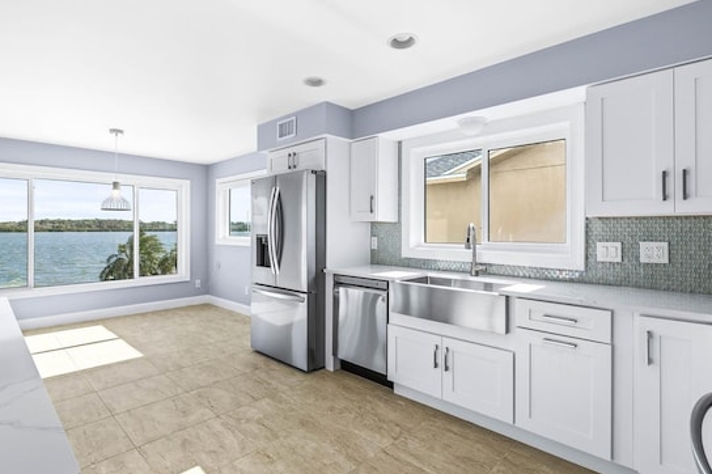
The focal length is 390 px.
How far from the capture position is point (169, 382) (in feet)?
10.7

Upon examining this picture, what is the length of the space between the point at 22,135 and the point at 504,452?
19.1ft

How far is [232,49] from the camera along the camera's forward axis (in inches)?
97.6

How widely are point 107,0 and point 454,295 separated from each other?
2582 millimetres

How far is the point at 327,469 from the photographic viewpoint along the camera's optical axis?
7.09 ft

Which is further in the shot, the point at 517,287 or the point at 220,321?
the point at 220,321

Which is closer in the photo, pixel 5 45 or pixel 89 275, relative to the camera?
pixel 5 45

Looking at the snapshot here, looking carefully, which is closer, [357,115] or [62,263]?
[357,115]

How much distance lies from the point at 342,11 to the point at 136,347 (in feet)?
12.9

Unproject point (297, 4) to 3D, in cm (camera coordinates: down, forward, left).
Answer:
(-121, 200, 31)

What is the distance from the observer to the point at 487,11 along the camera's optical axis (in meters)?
2.11

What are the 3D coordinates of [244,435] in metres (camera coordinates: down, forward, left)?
(1.25, 2.48, 0.71)

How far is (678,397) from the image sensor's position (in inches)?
75.5

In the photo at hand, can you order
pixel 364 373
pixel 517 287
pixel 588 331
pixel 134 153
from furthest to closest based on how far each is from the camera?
pixel 134 153
pixel 364 373
pixel 517 287
pixel 588 331

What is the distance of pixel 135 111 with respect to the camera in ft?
12.1

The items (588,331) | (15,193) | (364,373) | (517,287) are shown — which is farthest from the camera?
(15,193)

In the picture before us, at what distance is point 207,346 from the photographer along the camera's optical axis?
167 inches

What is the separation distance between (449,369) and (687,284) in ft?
4.74

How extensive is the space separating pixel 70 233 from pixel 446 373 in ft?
17.5

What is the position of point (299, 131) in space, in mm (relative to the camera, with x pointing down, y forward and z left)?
(-1032, 3794, 563)

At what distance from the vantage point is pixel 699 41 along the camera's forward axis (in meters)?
2.06

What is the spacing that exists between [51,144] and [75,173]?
0.44 metres

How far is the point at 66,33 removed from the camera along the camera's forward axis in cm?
221
